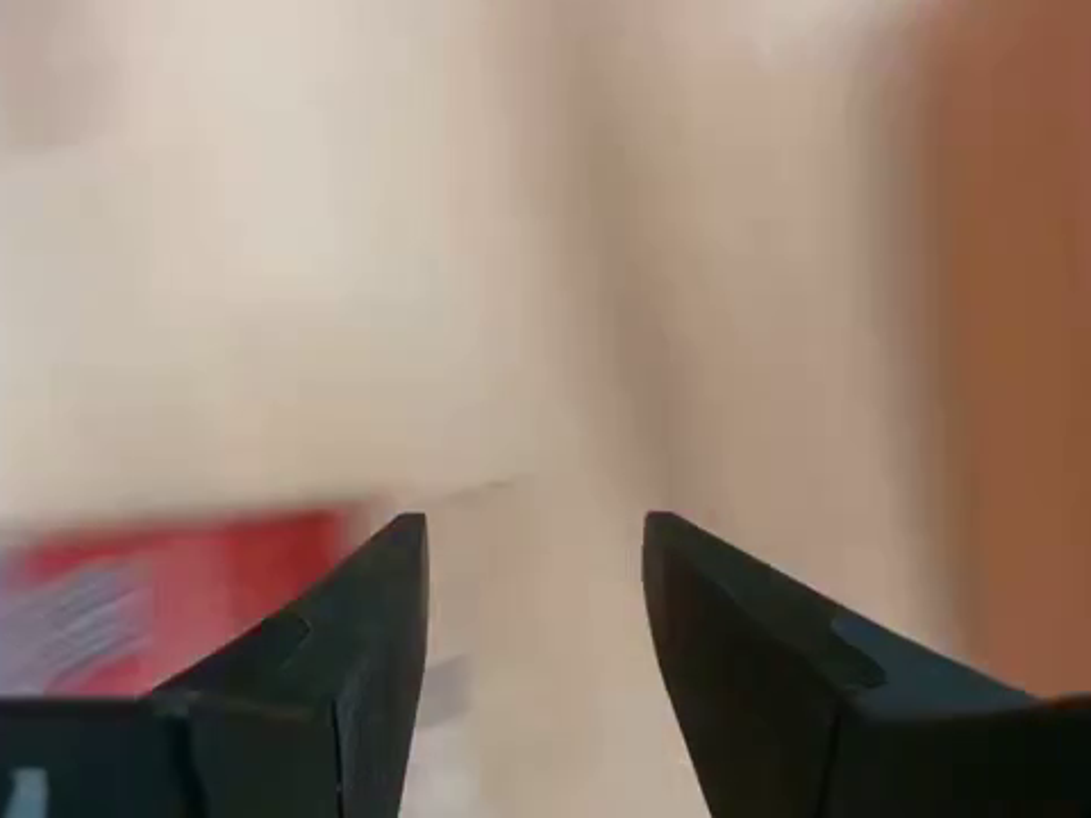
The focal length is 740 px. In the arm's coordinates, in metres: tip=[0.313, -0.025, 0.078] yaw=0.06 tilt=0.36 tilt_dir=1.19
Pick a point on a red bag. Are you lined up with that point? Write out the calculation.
Red bag: at (28, 603)
Where the gripper would land: (464, 471)
Offset right in the picture ≈ -0.106 m
Offset up in the picture ≈ -0.030 m
Picture right, in the arm's axes = (cos(yaw), sin(yaw)) = (cos(0.06), sin(0.06)) = (0.998, 0.060)
Picture up, in the arm's axes = (-sin(yaw), cos(yaw)) = (-0.060, 0.998)
Move = offset right × picture right + offset up × picture up = -0.106 × (0.998, 0.060) + (-0.030) × (-0.060, 0.998) = (-0.104, -0.036) m
Target = tip + move = (0.313, -0.025) + (-0.104, -0.036) = (0.209, -0.061) m
Length of the move = √((-0.104)² + (-0.036)²) = 0.110 m
Lined up (within 0.02 m)? 0.110 ≥ 0.02, so no
